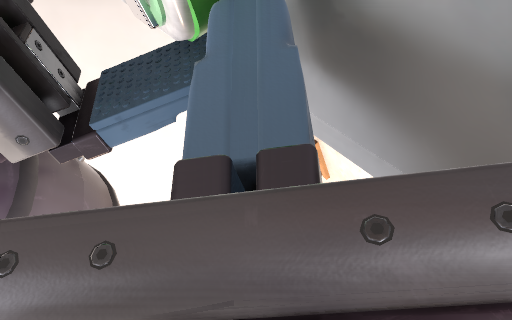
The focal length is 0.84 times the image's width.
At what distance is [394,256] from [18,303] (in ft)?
0.19

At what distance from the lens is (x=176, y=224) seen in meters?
0.07

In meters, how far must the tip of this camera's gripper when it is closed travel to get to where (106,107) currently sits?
0.07

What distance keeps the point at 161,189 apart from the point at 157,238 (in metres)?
2.63

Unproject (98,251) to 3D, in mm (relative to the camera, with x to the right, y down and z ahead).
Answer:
(-26, 15, 70)

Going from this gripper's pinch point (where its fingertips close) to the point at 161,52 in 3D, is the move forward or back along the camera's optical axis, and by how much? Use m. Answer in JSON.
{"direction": "forward", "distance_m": 0.053}

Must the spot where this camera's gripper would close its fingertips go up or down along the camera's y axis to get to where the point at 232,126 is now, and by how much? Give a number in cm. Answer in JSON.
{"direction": "down", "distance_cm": 2.6}

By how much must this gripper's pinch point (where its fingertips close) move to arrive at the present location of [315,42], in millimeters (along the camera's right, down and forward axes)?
(17, -3, 6)

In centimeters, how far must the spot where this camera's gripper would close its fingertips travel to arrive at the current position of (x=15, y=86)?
8.3

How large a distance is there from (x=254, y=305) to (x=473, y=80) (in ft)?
0.21

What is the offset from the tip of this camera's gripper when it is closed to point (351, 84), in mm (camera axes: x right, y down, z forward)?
(28, 10, 3)

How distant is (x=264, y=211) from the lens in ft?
0.22

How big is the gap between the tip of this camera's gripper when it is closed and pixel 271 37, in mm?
28

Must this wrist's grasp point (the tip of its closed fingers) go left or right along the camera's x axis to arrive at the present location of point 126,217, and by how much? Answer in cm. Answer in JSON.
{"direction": "left", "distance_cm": 2.3}

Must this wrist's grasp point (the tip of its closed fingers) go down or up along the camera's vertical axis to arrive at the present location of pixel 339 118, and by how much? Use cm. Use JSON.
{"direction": "down", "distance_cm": 1.8}

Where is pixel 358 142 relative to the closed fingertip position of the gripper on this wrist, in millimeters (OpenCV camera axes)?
(35, 27, 25)

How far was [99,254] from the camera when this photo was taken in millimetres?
70

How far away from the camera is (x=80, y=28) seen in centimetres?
196.5

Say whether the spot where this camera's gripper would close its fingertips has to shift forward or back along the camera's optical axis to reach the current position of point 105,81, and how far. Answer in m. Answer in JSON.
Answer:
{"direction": "forward", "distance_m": 0.052}

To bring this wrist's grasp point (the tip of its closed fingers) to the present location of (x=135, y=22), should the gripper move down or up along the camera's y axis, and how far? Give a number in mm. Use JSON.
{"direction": "up", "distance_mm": 628}
